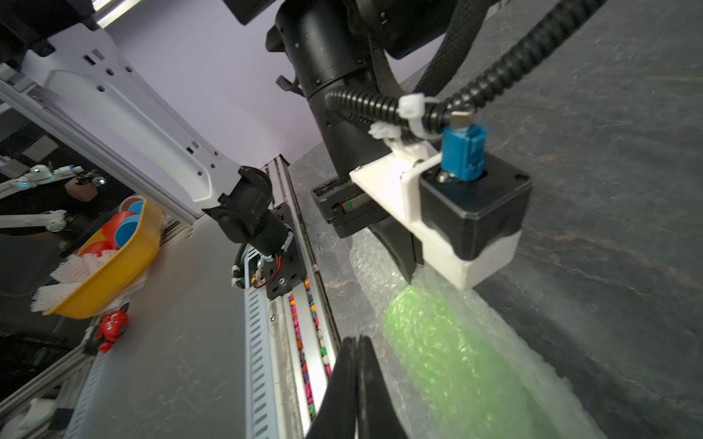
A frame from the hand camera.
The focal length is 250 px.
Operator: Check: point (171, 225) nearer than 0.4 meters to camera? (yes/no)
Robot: no
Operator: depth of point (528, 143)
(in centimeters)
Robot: 34.8 centimeters
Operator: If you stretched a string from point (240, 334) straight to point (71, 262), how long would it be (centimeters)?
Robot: 54.2 centimeters
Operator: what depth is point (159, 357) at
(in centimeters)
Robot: 42.1 centimeters
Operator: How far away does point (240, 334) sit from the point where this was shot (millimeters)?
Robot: 375 millimeters
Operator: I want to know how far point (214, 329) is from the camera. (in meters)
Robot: 0.404 meters
